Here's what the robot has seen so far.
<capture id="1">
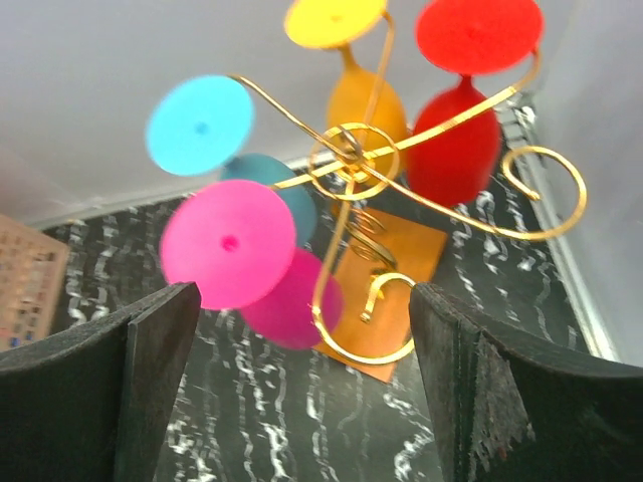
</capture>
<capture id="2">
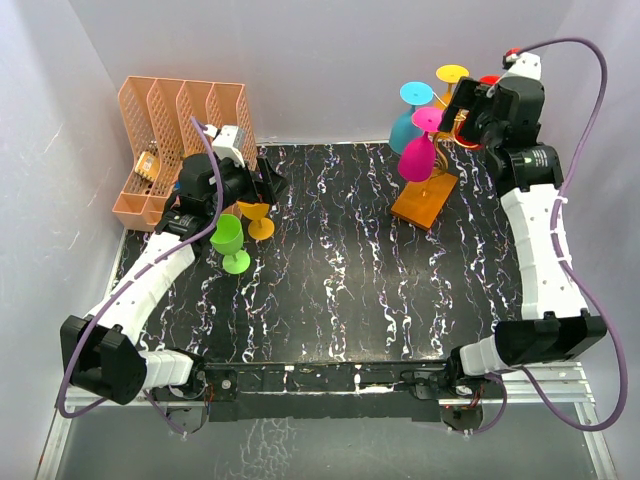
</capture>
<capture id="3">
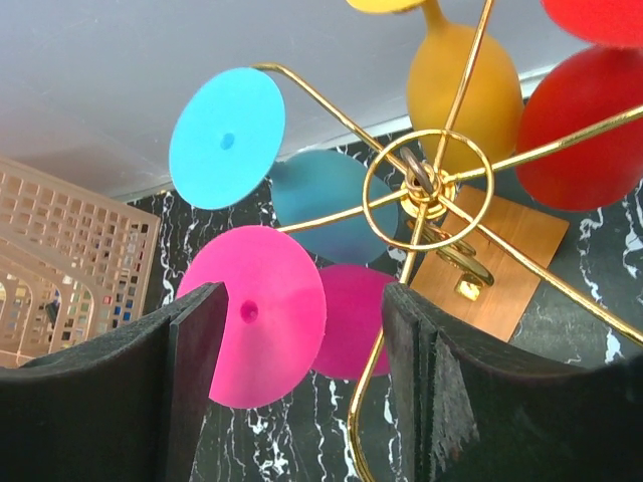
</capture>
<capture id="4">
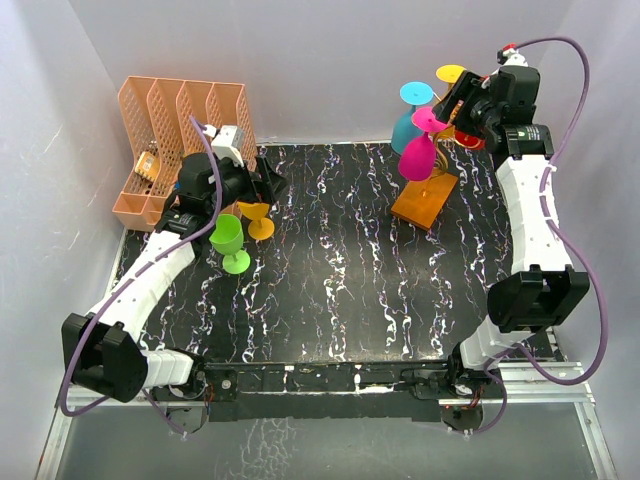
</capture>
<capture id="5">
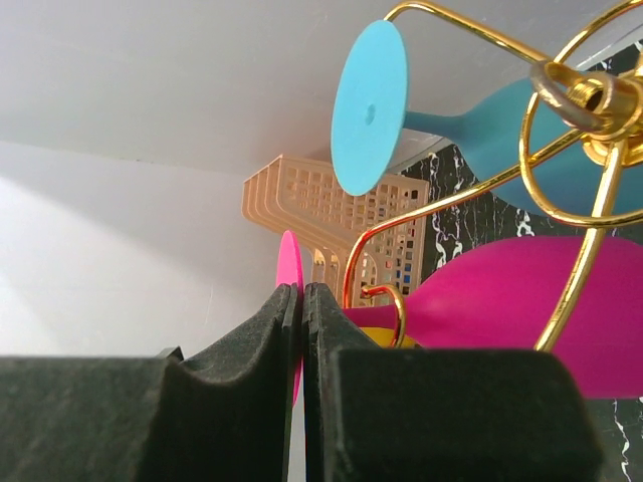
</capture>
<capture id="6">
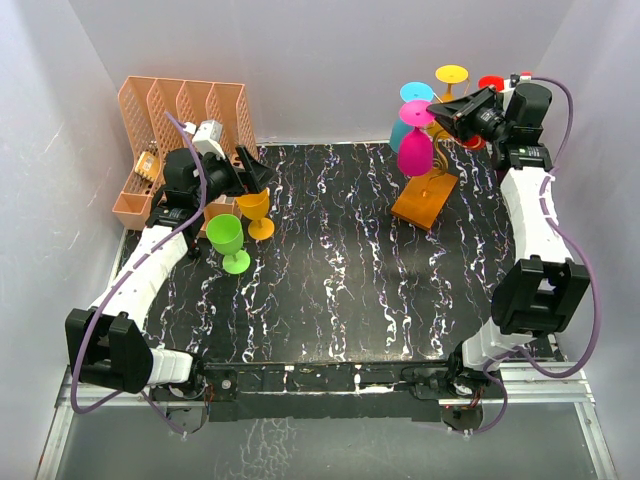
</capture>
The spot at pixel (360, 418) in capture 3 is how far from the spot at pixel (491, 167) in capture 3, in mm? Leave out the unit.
392
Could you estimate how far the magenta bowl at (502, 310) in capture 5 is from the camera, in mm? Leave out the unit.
164
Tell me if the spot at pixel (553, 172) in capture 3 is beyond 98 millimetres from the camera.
Yes
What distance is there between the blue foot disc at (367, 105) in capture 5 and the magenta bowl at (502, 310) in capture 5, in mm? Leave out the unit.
109
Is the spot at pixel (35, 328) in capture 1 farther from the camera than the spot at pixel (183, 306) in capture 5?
No
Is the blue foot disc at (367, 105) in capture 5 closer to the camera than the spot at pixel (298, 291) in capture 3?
No
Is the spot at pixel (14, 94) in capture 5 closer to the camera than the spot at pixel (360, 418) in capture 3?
No
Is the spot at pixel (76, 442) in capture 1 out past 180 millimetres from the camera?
No
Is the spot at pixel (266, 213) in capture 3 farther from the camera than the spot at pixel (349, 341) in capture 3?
Yes
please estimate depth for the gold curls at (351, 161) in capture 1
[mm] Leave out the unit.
245
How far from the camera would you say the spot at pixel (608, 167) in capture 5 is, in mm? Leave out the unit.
100
